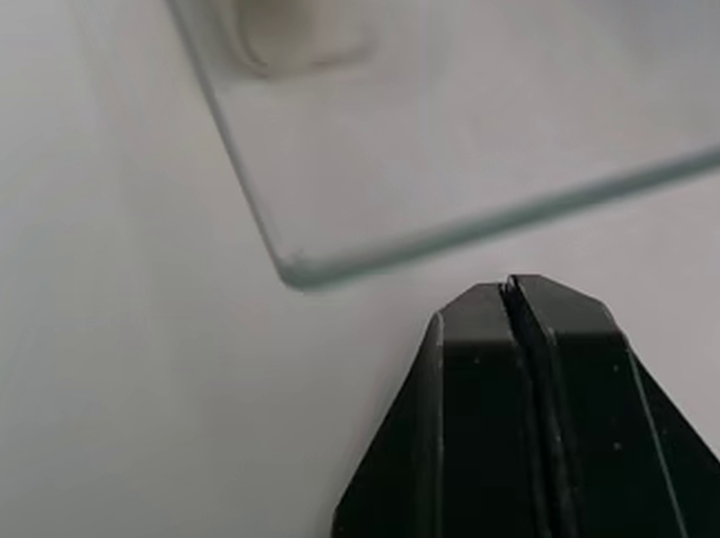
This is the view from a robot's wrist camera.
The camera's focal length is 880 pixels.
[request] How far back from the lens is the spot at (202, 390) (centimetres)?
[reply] 10.1 centimetres
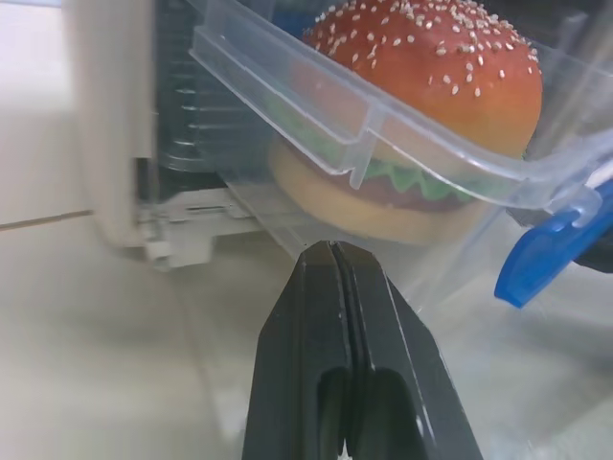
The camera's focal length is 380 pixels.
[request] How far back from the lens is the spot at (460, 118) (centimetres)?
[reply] 12.1 centimetres
